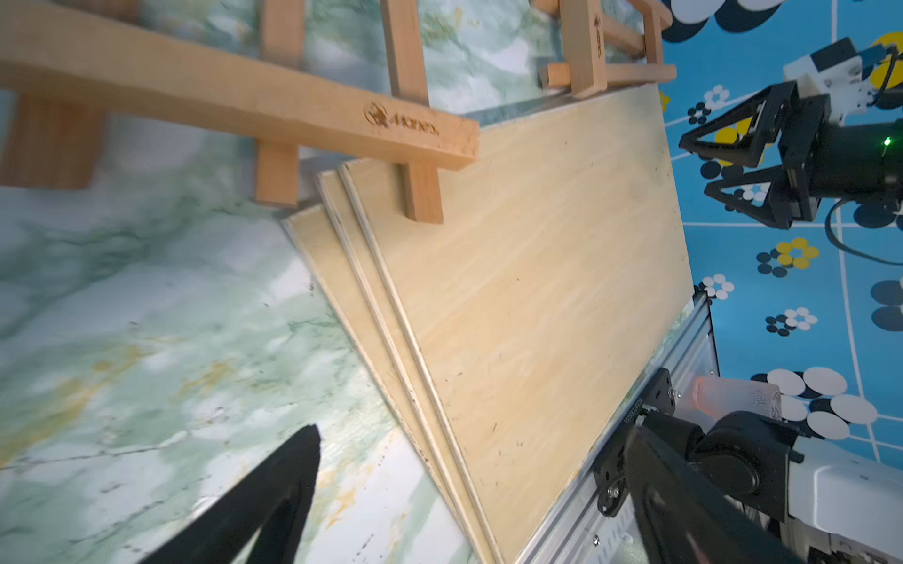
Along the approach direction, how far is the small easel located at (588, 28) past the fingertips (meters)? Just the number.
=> 0.303
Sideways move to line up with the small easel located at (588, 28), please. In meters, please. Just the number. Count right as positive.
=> 0.116
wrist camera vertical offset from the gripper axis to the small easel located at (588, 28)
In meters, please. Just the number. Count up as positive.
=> 0.141
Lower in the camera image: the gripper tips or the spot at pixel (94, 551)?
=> the spot at pixel (94, 551)
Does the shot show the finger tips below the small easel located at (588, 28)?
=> yes
